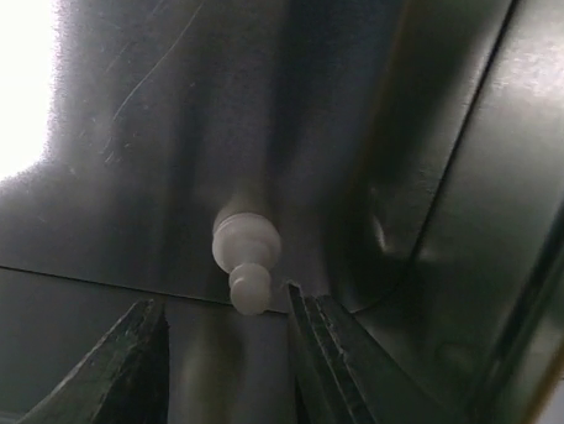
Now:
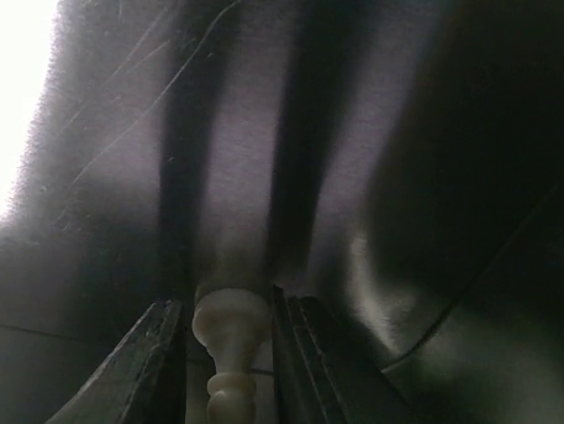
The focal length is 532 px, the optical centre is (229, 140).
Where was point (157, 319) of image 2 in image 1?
on the gripper
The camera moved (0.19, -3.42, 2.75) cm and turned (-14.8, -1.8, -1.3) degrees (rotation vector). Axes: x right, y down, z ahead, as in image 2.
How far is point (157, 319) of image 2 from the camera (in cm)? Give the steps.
Match in image 1: it moves with the camera, so can't triangulate
Depth ≈ 8.2 cm
